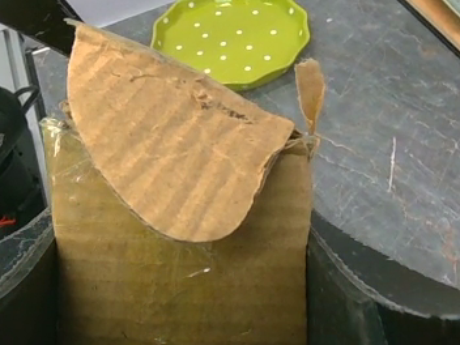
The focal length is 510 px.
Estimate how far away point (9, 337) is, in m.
0.088
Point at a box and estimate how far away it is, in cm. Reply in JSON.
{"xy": [183, 183], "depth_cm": 9.1}
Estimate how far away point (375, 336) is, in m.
0.077
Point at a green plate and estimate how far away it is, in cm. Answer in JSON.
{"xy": [241, 33], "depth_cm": 64.7}
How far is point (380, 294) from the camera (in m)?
0.079
